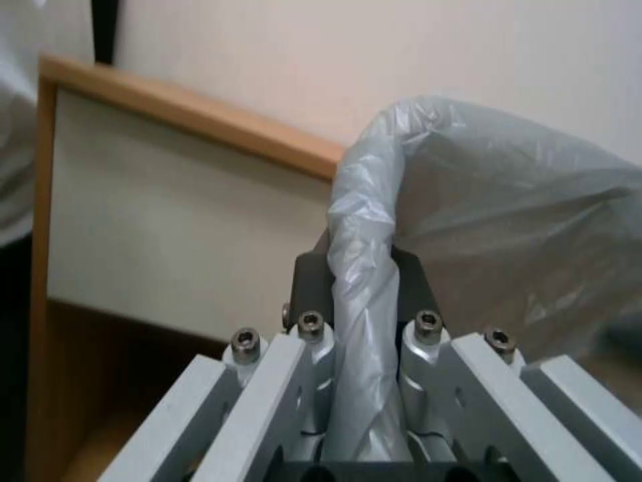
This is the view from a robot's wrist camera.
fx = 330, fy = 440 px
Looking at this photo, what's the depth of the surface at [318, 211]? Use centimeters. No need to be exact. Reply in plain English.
Relative to the camera, the surface at [318, 211] sits at a depth of 31 centimeters.
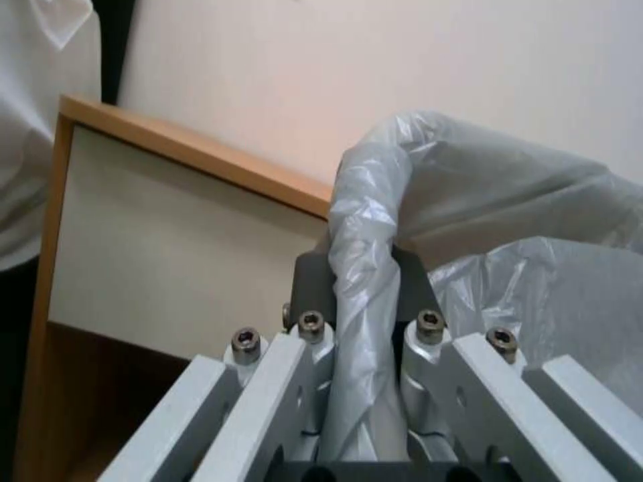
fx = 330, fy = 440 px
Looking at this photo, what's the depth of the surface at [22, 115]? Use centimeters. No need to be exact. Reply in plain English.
Relative to the camera, the surface at [22, 115] sits at a depth of 33 centimeters.
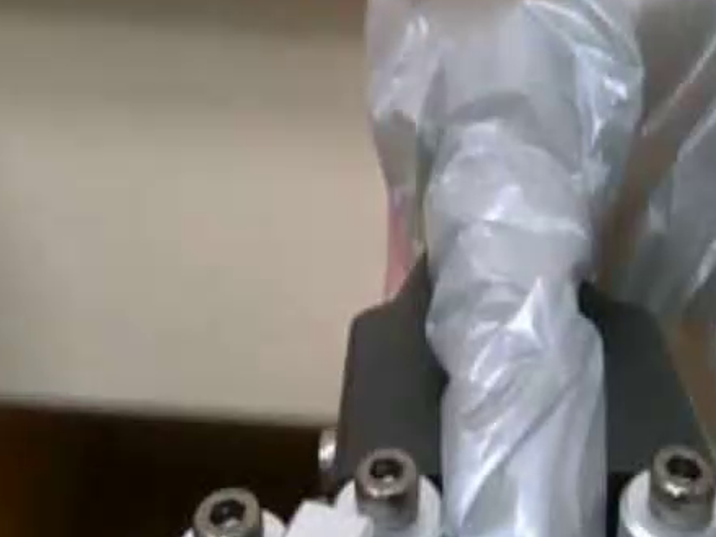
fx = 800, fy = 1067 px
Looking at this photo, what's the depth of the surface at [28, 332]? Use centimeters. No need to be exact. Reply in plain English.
Relative to the camera, the surface at [28, 332] sits at a depth of 35 centimeters.
